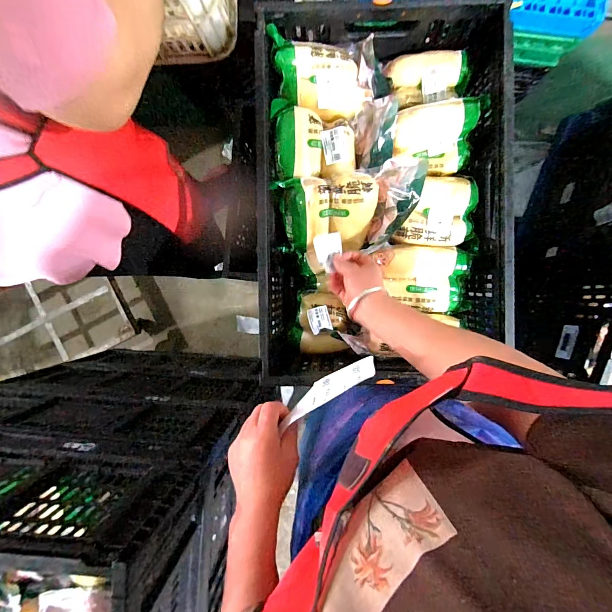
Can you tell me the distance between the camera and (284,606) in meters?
0.225

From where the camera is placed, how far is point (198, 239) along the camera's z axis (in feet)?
2.417

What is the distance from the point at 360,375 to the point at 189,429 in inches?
15.17

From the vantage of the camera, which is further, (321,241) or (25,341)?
(25,341)

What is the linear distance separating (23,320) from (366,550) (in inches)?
66.74

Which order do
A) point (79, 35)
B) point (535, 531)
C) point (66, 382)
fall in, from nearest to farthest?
point (535, 531) < point (79, 35) < point (66, 382)

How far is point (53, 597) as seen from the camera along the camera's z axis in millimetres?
491

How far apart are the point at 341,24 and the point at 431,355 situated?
559 mm

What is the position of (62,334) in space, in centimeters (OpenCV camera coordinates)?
(-93.4, 10.5, 136.8)

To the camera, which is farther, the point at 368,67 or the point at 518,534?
the point at 368,67

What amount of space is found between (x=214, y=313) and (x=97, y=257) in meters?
0.842

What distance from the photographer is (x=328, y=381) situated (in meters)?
0.423

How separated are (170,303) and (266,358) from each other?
3.088 ft

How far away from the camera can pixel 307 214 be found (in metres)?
0.561

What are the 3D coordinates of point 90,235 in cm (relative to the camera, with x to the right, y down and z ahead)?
(-31.5, -10.6, 51.5)

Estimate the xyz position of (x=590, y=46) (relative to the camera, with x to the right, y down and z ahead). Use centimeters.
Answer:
(120.7, -110.2, 134.9)

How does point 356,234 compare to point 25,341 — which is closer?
point 356,234

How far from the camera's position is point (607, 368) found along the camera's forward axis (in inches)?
24.50

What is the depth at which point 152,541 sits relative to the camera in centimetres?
38.4

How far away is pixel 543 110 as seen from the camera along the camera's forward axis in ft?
3.901

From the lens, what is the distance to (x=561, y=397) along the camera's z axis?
217mm

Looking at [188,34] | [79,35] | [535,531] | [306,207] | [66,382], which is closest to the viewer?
[535,531]

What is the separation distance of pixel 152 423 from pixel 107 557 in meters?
0.325
